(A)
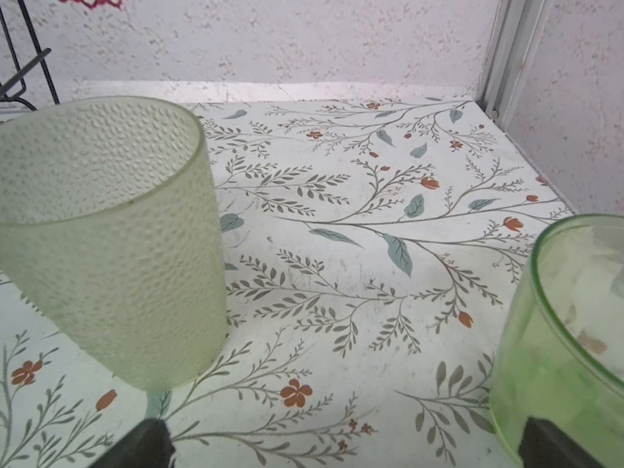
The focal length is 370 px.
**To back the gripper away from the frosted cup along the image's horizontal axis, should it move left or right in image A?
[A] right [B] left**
A

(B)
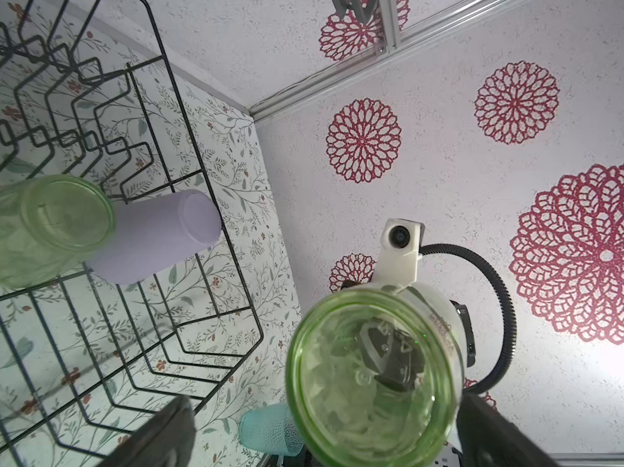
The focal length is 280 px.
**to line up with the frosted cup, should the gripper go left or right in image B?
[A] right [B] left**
B

